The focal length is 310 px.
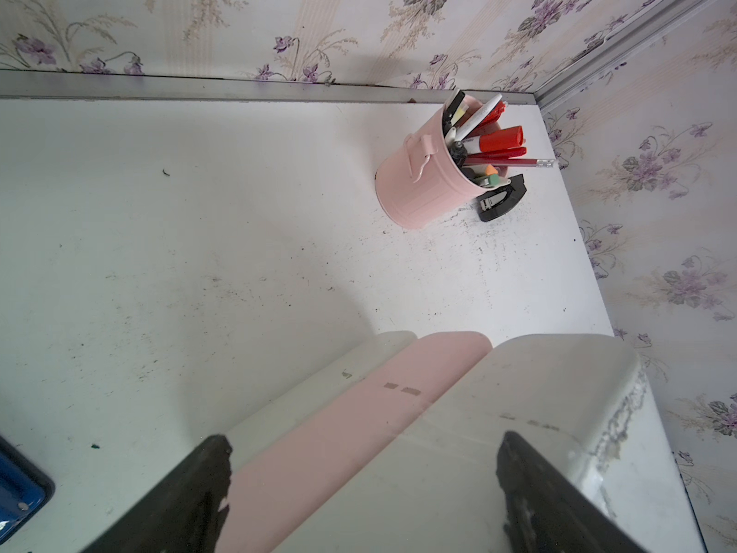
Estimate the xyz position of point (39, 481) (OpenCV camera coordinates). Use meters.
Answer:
(-0.210, 0.123, 0.195)

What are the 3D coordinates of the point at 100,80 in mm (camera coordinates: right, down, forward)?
(-235, -161, 265)

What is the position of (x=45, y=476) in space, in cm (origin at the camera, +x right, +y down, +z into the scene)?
(-21.1, 12.2, 20.0)

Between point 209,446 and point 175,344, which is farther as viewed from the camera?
point 175,344

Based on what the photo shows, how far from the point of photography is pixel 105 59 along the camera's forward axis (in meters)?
0.26

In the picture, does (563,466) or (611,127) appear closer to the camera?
(563,466)

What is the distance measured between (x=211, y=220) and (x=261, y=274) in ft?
0.21

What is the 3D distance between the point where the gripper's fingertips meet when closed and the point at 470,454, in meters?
0.05

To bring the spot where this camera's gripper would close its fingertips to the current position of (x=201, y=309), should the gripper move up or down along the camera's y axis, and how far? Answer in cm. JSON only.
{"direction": "up", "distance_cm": 2.3}

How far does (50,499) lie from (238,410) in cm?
11.9

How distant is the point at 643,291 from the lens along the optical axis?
0.62 meters

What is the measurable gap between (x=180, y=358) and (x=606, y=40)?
31.01 inches

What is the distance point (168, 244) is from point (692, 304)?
32.39 inches

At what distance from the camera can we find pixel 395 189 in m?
0.34

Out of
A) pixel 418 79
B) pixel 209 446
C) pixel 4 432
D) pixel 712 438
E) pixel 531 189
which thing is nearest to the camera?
pixel 209 446

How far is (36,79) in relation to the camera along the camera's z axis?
0.24m

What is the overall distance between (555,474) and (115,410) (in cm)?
27.6

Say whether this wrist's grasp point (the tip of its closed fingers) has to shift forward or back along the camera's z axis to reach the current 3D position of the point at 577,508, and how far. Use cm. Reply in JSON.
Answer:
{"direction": "back", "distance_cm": 3.0}

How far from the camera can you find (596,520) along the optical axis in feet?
0.21

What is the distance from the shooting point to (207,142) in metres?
0.29

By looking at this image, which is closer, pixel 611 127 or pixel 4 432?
pixel 4 432

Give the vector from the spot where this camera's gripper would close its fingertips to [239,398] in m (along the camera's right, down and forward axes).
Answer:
(-0.109, 0.048, 0.169)

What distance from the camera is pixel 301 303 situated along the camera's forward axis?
305mm

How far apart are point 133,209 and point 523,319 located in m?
0.50

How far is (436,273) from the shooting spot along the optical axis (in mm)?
403

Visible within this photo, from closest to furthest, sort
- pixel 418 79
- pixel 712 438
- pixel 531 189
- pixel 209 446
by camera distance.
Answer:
pixel 209 446 < pixel 418 79 < pixel 531 189 < pixel 712 438

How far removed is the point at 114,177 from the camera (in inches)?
9.63
